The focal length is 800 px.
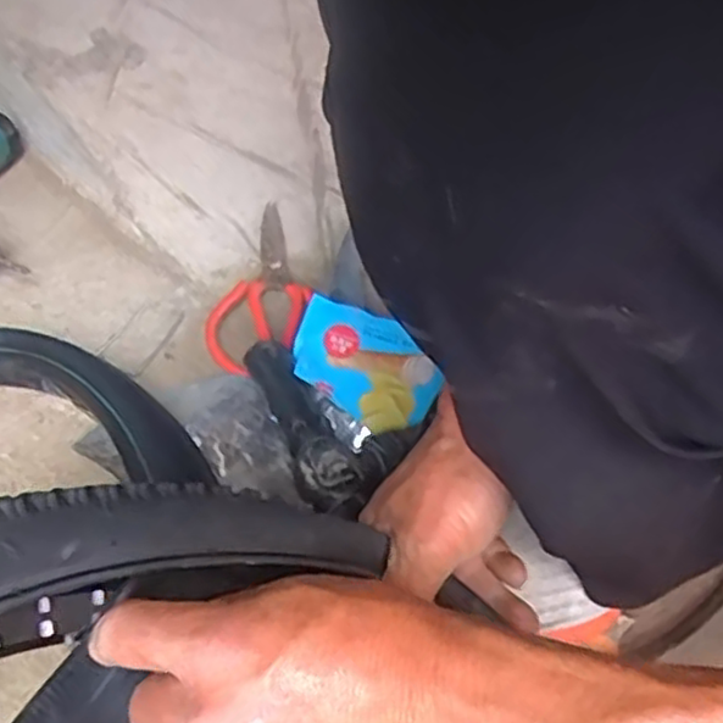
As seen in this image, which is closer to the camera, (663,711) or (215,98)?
(663,711)

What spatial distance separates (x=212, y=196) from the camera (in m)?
0.724

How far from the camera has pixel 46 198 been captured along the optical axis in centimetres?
77.0

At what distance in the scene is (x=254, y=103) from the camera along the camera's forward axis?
83.2 centimetres

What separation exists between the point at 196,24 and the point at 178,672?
0.801m

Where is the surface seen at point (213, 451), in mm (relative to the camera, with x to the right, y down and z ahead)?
(-99, 61, 536)

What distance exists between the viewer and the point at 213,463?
1.731 ft

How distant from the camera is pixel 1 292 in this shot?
652 millimetres

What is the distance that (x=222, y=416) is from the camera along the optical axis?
553 millimetres

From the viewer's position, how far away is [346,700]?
0.262 m

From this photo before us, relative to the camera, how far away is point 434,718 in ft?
0.847

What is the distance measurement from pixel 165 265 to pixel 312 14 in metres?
0.442

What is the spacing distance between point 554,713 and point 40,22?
32.81 inches

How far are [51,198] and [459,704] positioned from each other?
0.670 m

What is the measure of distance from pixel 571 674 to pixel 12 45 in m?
0.802

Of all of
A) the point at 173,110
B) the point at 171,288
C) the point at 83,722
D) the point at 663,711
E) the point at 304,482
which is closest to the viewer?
the point at 663,711

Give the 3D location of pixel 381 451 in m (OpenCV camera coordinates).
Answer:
(0.013, 0.059, 0.519)

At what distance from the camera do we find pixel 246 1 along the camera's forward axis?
37.50 inches

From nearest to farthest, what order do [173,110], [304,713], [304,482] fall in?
[304,713]
[304,482]
[173,110]

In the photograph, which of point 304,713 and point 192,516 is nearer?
point 304,713

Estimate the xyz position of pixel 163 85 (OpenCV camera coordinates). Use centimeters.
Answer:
(-20.1, -28.1, 81.3)

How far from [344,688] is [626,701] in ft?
0.293

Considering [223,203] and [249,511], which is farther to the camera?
[223,203]
